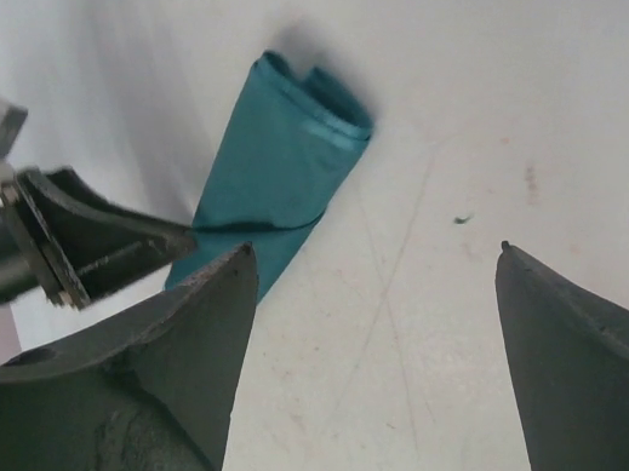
<question>What's the horizontal offset of the cloth at [299, 126] from the tool tip in this view? I need it in centimetres. Round it.</question>
<answer>left 5 cm</answer>
<question>how far ahead along the gripper direction is the cloth at [299, 126]
I need it in centimetres. Round it.</question>
<answer>15 cm</answer>
